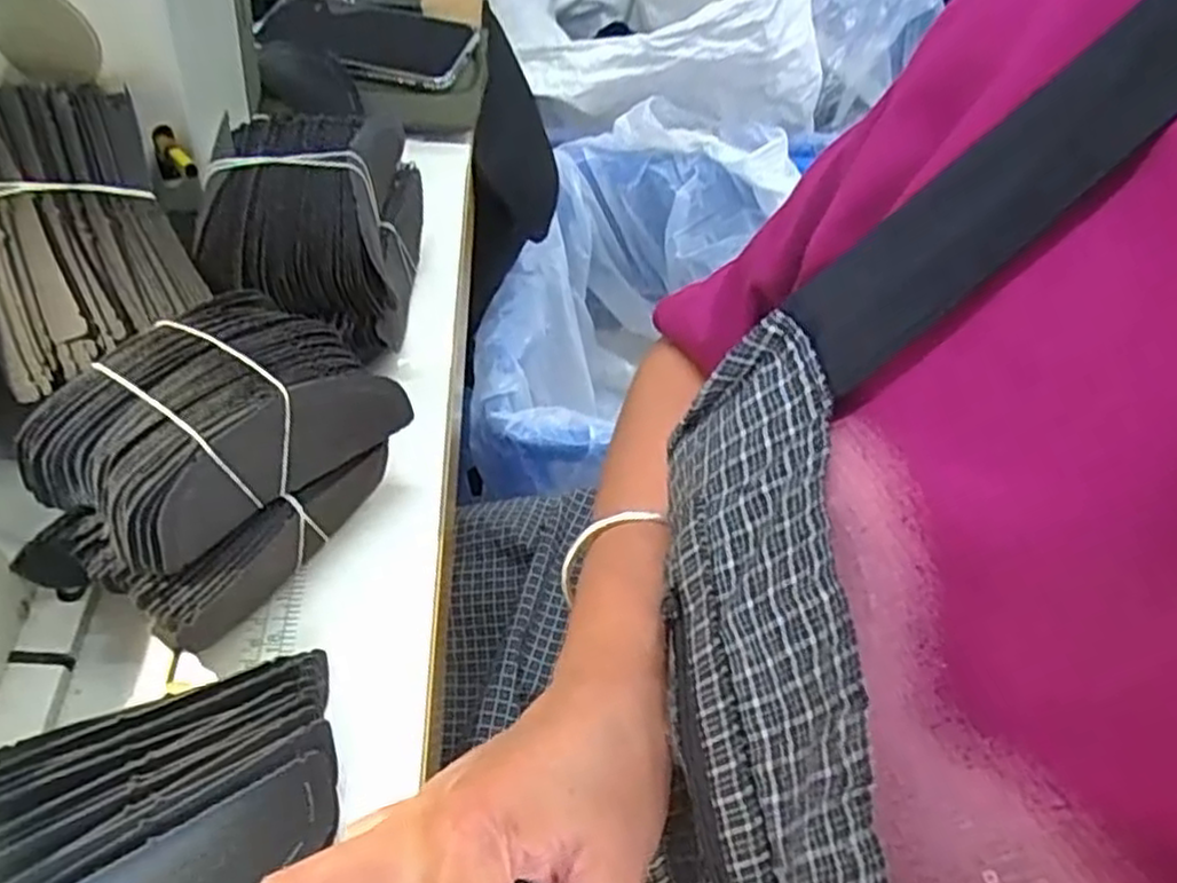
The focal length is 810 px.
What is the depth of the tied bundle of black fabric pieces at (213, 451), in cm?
34.7
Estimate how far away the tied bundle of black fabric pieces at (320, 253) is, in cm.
42.7
